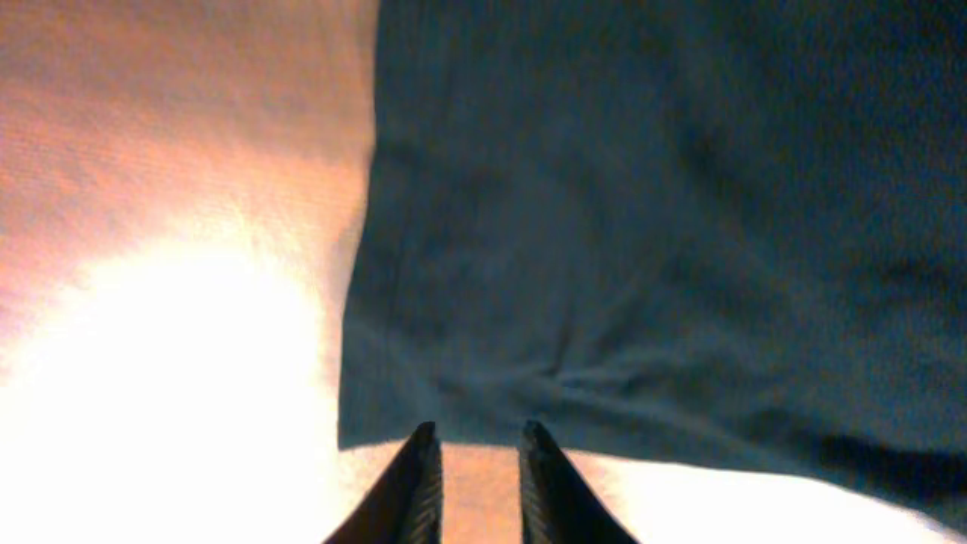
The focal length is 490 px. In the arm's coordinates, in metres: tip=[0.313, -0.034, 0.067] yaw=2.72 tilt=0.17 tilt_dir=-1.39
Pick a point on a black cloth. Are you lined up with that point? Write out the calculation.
Black cloth: pixel (659, 274)
Where the gripper would land: (503, 305)
Offset right in the picture: about 0.050 m
Offset up in the picture: about 0.013 m
Picture right, in the arm's axes = (cos(yaw), sin(yaw)) = (cos(2.72), sin(2.72)) = (-0.912, 0.409)
Picture up, in the arm's axes = (-sin(yaw), cos(yaw)) = (-0.409, -0.912)
Move = offset right * picture right + offset up * picture up = 0.050 * (-0.912, 0.409) + 0.013 * (-0.409, -0.912) = (-0.051, 0.009) m
New position = tip + move = (0.313, -0.034) + (-0.051, 0.009) = (0.262, -0.025) m
Length of the move = sqrt((-0.051)^2 + 0.009^2) = 0.052 m
Lined up (within 0.02 m)? 0.052 >= 0.02, so no
